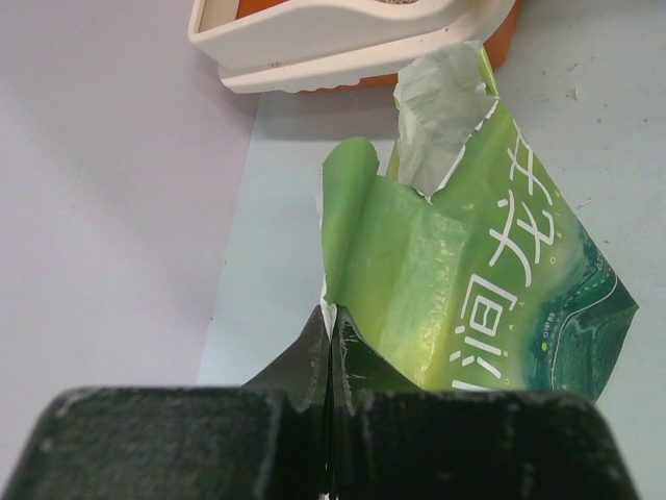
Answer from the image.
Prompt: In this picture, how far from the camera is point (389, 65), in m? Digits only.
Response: 0.358

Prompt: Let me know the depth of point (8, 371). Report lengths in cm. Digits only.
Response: 46.8

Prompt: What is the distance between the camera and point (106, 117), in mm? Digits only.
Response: 494

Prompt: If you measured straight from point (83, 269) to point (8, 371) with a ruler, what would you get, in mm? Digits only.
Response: 138

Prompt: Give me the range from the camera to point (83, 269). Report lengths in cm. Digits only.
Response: 50.7

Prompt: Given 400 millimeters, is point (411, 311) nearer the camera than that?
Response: yes

